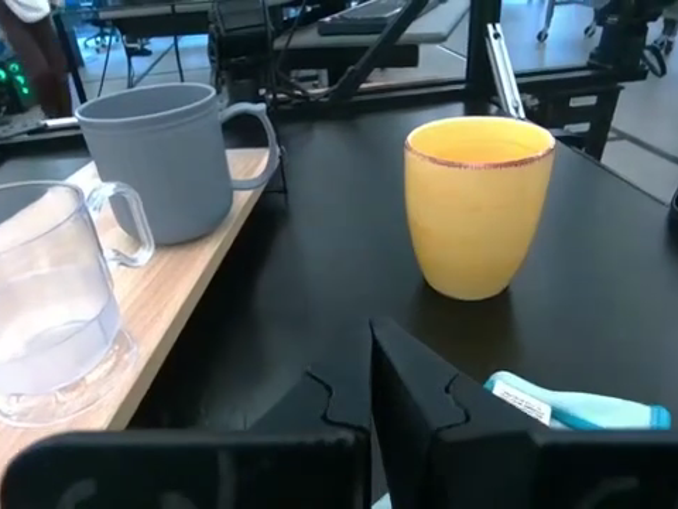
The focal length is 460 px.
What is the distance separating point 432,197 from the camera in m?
0.274

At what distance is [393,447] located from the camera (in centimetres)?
8.1

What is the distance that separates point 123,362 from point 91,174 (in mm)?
302

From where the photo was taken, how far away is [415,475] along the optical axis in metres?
0.069

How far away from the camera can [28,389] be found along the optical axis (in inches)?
7.44

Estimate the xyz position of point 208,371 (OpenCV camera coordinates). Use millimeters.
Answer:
(-81, 72, 281)

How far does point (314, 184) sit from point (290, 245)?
0.123m

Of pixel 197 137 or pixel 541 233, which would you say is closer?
pixel 197 137

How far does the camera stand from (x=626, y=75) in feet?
2.545

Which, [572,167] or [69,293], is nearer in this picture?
[69,293]

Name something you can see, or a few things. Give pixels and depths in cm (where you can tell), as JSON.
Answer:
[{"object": "grey-blue mug", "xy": [161, 156], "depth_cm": 27.3}, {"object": "clear glass cup", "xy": [6, 306]}, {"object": "orange mug", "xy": [479, 205], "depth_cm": 26.2}]

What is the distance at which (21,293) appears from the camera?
0.167 metres

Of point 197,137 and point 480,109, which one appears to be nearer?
point 197,137

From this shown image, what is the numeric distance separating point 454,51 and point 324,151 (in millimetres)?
478

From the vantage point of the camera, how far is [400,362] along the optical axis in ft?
0.258

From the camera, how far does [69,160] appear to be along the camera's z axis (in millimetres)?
620

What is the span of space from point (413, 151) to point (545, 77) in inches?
24.21

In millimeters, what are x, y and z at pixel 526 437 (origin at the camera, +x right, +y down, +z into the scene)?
(16, 15, 39)
